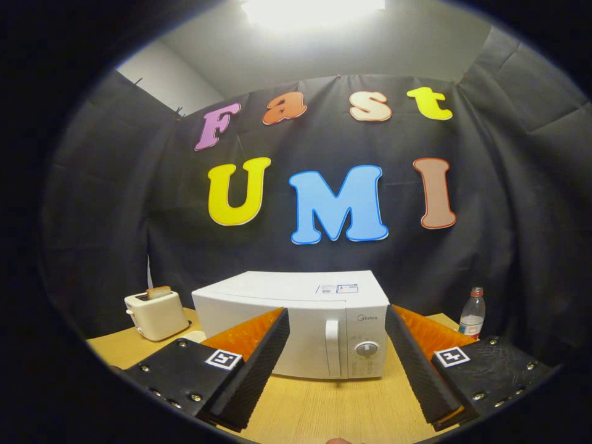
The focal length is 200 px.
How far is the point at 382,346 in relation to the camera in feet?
0.85

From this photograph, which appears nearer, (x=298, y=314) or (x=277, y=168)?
(x=298, y=314)

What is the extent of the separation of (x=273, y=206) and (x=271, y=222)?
0.223ft

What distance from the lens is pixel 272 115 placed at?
0.86 metres

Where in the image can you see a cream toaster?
[155,314]

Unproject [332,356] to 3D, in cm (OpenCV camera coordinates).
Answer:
(4.9, 26.8, 27.4)

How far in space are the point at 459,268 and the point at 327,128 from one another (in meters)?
0.82

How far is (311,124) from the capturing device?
78.5 centimetres

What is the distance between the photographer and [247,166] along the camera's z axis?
834 mm

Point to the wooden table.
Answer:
(320, 407)

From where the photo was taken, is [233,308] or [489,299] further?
[489,299]

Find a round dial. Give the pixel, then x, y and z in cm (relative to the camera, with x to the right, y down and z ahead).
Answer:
(366, 349), at (10.6, 25.1, 26.2)

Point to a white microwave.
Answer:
(308, 314)

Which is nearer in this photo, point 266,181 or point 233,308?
point 233,308

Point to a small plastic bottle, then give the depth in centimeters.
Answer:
(472, 313), 25.1 centimeters

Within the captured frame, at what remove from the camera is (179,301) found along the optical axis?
0.58 m

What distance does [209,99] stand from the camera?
1.80 m

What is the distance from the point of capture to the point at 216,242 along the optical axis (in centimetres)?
81.3

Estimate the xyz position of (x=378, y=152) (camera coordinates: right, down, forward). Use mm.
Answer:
(302, -313, 682)

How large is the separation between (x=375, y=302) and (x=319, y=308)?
88 millimetres

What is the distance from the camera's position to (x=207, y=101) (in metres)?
1.77

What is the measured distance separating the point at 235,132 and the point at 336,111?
49.8 cm
